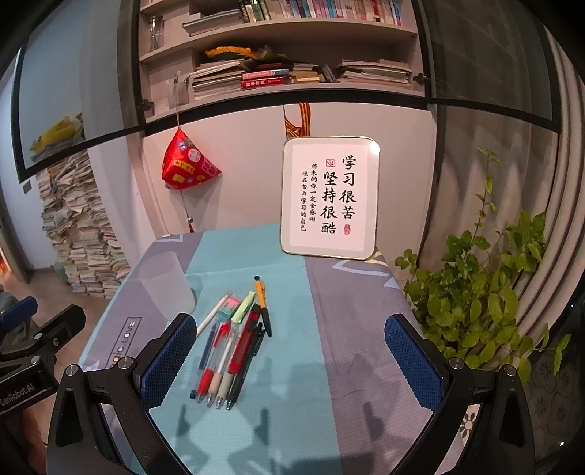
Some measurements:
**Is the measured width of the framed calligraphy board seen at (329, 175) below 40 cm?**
yes

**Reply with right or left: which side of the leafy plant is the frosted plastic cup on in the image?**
left

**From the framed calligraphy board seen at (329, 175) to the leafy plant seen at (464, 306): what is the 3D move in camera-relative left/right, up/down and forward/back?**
37.4 cm to the right, then 29.0 cm down, then 2.7 cm forward

